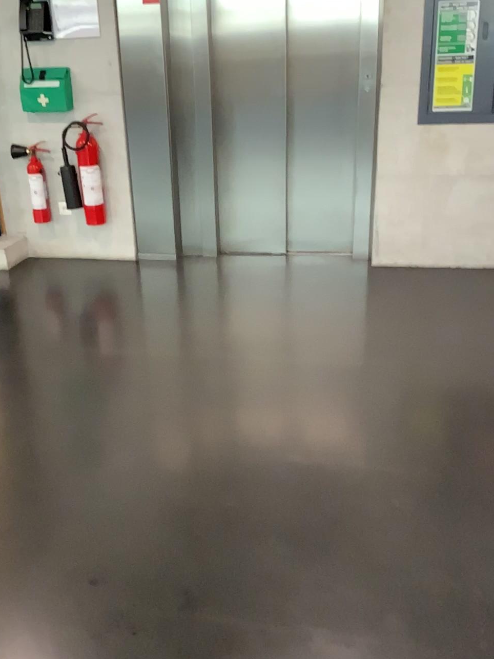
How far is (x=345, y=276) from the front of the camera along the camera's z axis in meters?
5.02

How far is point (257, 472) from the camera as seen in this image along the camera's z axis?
2.91 metres

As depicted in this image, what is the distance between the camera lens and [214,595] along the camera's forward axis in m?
2.29

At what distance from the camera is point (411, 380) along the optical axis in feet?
11.8

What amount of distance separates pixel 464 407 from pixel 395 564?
42.7 inches

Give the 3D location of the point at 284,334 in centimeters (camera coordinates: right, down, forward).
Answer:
(19, 3, 413)

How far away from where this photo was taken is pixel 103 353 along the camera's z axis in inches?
156

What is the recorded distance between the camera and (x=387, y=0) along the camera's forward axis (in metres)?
4.73

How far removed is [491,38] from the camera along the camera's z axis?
4.60m

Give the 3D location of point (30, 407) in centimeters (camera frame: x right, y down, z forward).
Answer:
(-92, 33, 344)

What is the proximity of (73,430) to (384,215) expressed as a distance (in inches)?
104

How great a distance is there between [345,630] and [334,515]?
540 millimetres

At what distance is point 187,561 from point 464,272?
314 centimetres

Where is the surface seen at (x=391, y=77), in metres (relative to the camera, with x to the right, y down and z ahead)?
(0.82, -1.43, 4.79)

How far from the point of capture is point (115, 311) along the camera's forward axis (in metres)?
4.52

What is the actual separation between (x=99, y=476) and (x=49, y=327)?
1615 millimetres

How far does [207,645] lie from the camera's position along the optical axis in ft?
6.90
